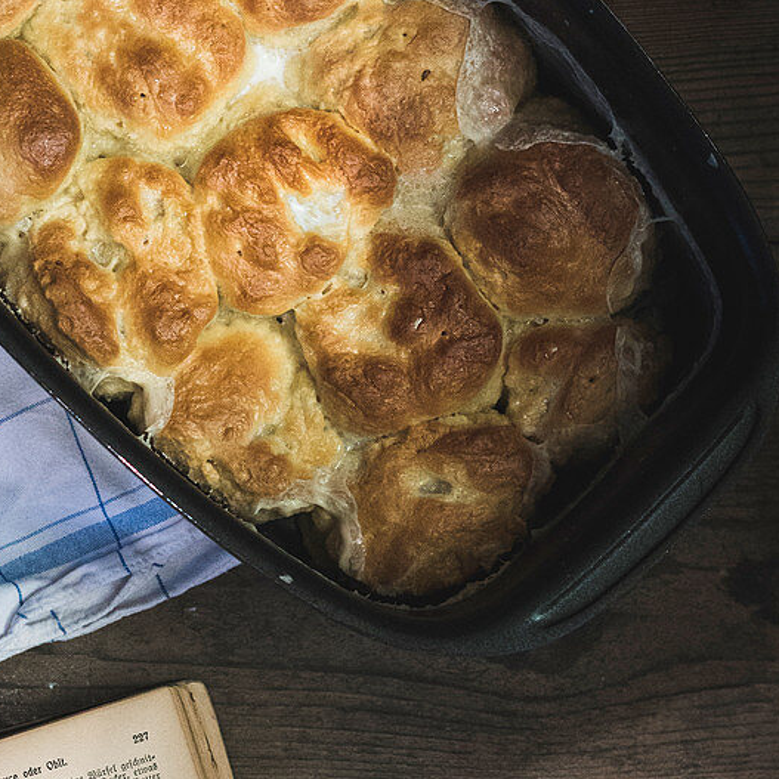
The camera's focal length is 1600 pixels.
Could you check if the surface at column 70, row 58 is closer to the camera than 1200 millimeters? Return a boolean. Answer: true
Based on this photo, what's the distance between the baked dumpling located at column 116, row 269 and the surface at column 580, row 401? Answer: 153 millimeters
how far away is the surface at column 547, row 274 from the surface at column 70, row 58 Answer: 166 millimeters
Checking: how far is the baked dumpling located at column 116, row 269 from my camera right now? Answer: 510 millimeters
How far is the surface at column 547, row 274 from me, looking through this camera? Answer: 502 millimeters
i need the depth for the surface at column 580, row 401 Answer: 508 millimeters
